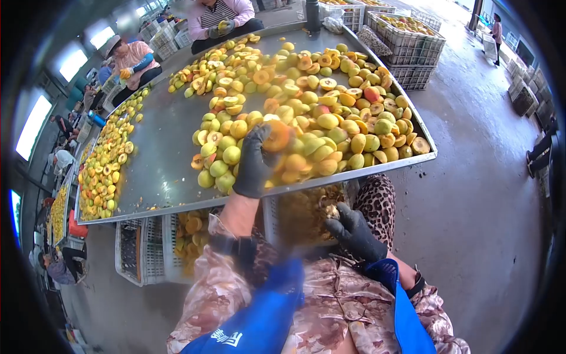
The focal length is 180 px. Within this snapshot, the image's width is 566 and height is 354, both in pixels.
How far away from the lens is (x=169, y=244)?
669mm

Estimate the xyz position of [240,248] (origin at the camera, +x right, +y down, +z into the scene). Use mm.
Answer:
(-89, 132, 313)

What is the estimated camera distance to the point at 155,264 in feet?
2.439

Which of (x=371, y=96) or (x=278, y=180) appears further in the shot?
(x=371, y=96)

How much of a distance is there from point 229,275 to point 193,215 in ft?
1.686

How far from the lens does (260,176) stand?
1.166 ft

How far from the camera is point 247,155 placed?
13.70 inches

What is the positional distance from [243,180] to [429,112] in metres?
1.618

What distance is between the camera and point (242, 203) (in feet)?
1.136

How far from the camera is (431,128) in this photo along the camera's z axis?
992 mm

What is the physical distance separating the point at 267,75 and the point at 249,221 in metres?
0.593

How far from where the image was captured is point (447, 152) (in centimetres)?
90.8

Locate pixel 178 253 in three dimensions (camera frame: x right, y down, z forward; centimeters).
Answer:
(-53.6, 37.0, 71.1)

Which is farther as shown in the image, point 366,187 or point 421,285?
point 366,187

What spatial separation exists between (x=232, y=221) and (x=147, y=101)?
1268mm

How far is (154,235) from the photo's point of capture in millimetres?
798

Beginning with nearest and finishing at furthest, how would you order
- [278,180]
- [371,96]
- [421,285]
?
[421,285], [278,180], [371,96]

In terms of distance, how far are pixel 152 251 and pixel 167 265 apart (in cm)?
22.7

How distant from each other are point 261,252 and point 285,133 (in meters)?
0.339

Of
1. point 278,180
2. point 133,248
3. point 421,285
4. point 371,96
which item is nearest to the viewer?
point 421,285

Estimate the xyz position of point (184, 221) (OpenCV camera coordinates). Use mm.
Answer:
(-485, 200, 726)

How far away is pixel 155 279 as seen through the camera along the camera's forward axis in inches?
26.71

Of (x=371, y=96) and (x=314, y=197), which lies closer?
(x=371, y=96)
